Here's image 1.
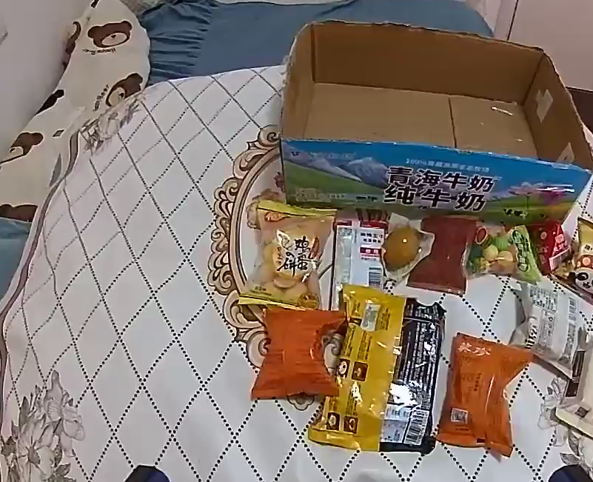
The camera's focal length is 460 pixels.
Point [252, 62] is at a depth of 57.5 inches.
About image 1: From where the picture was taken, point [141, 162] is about 24.5 inches away.
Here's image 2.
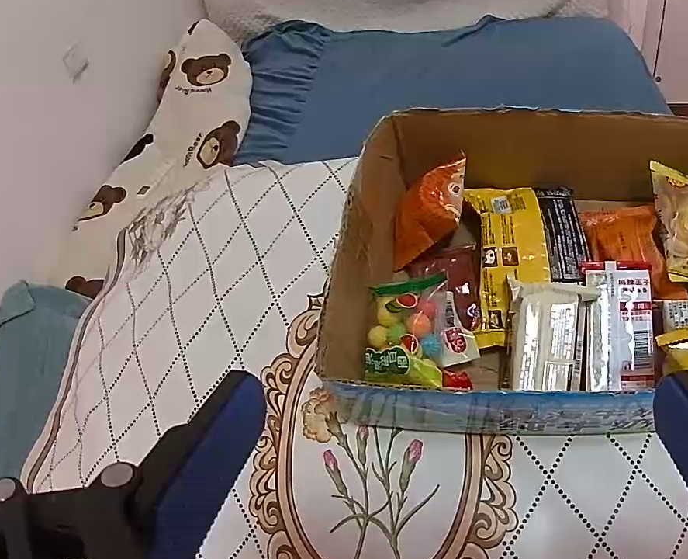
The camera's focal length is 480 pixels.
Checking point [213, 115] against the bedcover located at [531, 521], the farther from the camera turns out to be point [213, 115].
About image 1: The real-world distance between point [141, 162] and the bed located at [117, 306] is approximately 9.0 inches.
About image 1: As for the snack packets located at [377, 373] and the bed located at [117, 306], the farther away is the bed.
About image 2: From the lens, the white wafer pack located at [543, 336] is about 12.3 inches away.
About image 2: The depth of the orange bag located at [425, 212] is 15.3 inches.
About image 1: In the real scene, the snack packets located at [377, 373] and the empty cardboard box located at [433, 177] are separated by 8.0 inches, point to point.
